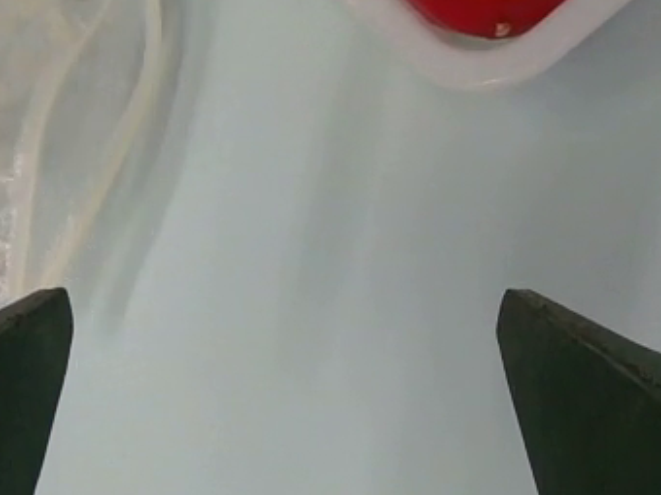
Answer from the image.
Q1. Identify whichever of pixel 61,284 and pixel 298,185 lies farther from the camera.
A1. pixel 61,284

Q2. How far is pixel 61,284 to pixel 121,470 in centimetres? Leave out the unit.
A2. 11.8

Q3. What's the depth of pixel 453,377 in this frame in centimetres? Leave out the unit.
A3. 36.4

